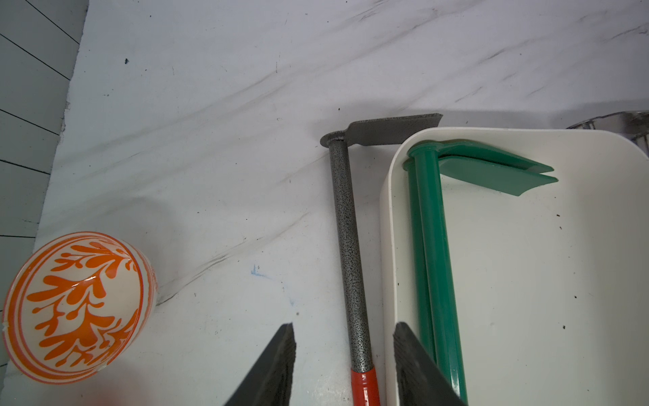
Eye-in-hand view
teleop check: sideways distance from claw to the red grip? Give it in centimeters. Say it as you would aloud.
Right three centimetres
How far ahead of your fingertips is the patterned bowl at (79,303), counting only the way the gripper faces? Give it in centimeters. Say it as you would aloud.
Nine centimetres
Which direction and how far sideways to align the fingertips with the patterned bowl? Give it in centimeters. Say it as you would aloud.
Left twenty-five centimetres
Would the gripper still be short of the red grip after advancing 10 centimetres in the direction it points?
No
